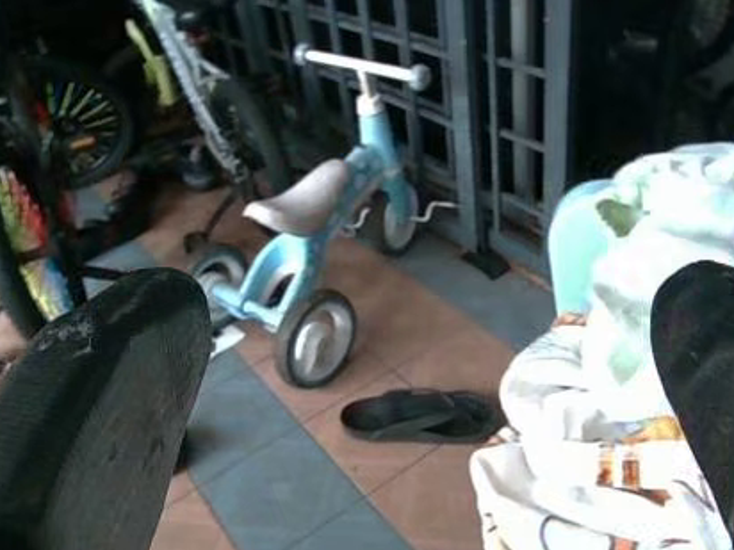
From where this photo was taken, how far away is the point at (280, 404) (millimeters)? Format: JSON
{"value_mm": 1175}
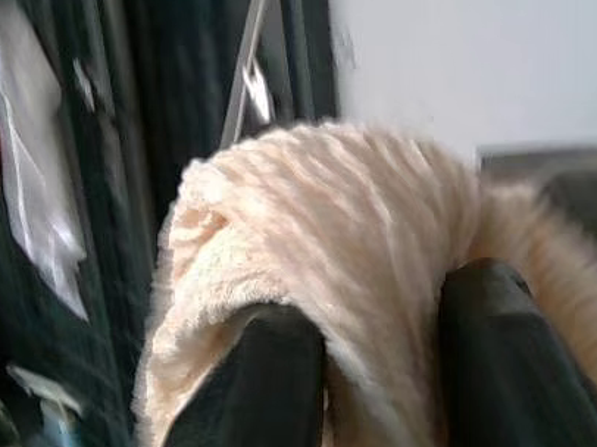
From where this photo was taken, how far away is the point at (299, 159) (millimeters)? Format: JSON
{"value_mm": 87}
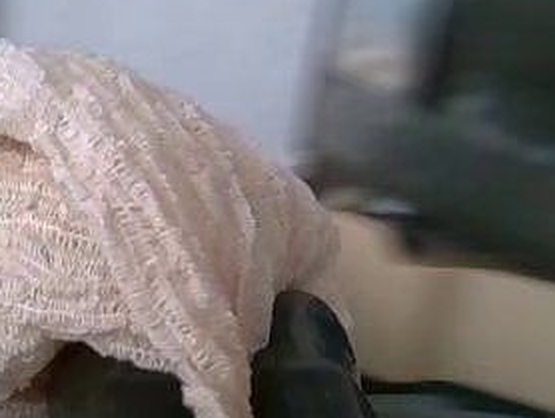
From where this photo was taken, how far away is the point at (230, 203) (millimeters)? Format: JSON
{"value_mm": 82}
